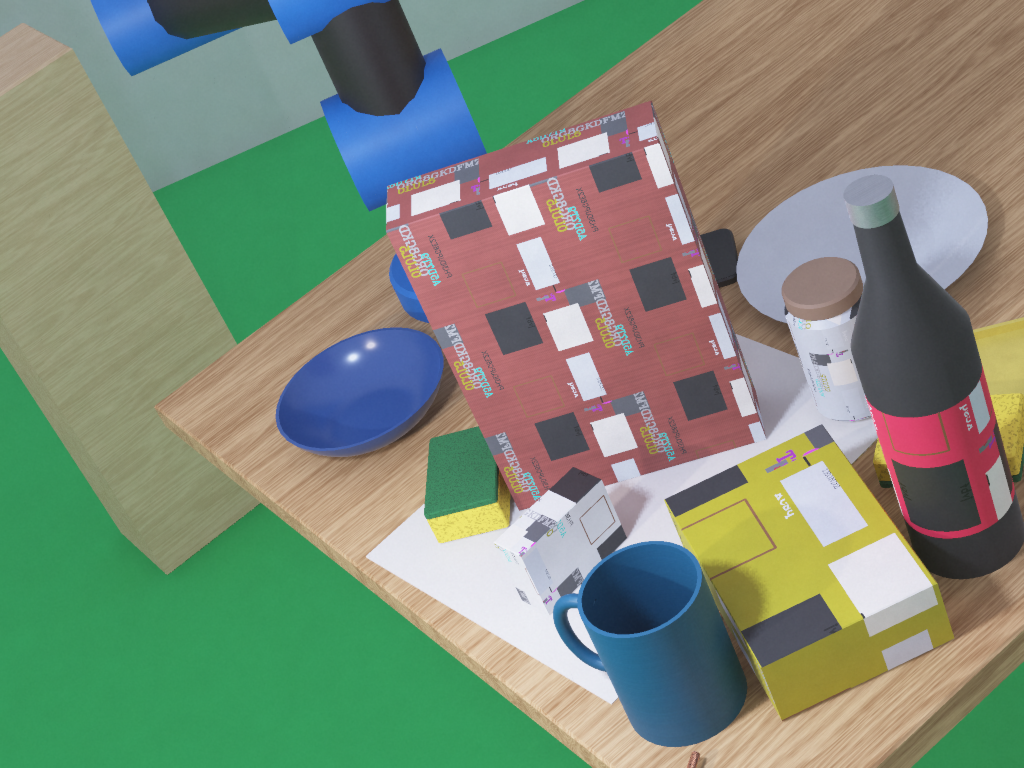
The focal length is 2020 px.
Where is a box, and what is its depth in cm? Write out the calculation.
Position in the image: (560, 539)
Opposite edges: (515, 584), (607, 494)
Apparent span = sqrt((607 - 515)^2 + (584 - 494)^2) = 129 px
Real span: about 9.3 cm
Distance from the camera = focal length * real span / apparent span = 2020 * 9.3 / 129 = 145.6 cm
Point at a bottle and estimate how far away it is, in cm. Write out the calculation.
Position in the image: (929, 400)
Opposite edges: (864, 392), (980, 361)
Apparent span = sqrt((980 - 864)^2 + (392 - 361)^2) = 120 px
Real span: about 7.4 cm
Distance from the camera = focal length * real span / apparent span = 2020 * 7.4 / 120 = 124.6 cm
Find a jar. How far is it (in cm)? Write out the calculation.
Position in the image: (827, 333)
Opposite edges: (821, 258), (828, 417)
Apparent span = sqrt((828 - 821)^2 + (417 - 258)^2) = 159 px
Real span: about 12.1 cm
Distance from the camera = focal length * real span / apparent span = 2020 * 12.1 / 159 = 153.7 cm
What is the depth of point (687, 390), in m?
1.492
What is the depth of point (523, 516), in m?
1.456
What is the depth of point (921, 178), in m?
1.683
